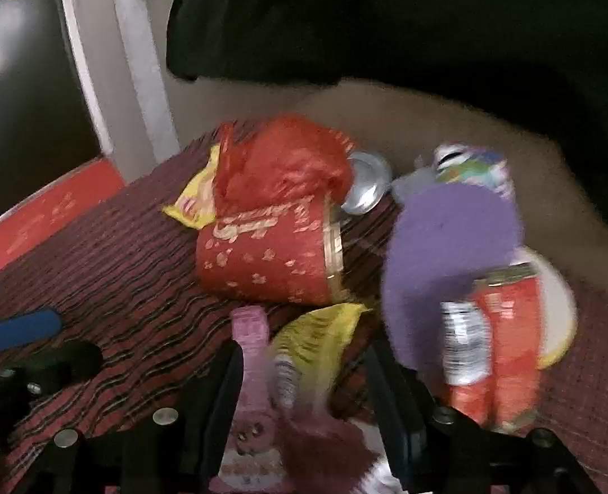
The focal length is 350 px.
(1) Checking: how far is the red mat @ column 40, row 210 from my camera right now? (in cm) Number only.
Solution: 151.0
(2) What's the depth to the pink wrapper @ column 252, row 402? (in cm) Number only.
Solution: 15.1
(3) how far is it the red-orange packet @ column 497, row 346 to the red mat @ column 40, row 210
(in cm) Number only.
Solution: 209.2
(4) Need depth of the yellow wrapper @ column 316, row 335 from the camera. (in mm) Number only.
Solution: 157
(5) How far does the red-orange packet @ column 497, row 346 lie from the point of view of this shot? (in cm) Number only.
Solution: 12.0
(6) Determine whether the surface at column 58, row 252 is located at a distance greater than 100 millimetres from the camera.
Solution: Yes
